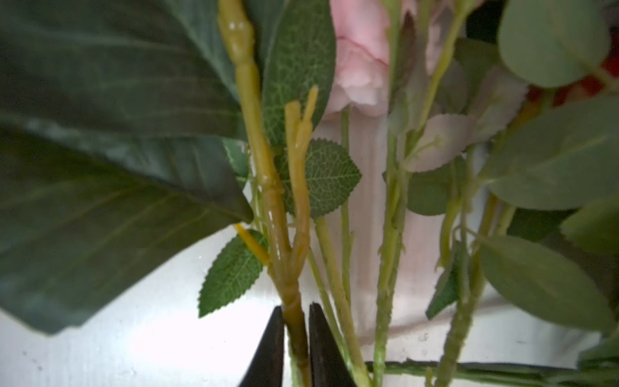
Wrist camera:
(1) Depth of the spot at <504, 360> from the viewer?
Solution: 125 mm
(2) Can you tell how far the spot at <504, 75> is from the camera?
Solution: 76 mm
(3) The spot at <348, 233>: less than 300 mm from camera? Yes or no?
Solution: Yes
(4) What's the camera's distance to the spot at <418, 239>?
Solution: 122 mm
(5) In this picture, how far from the camera is the spot at <185, 333>?
Solution: 121 mm
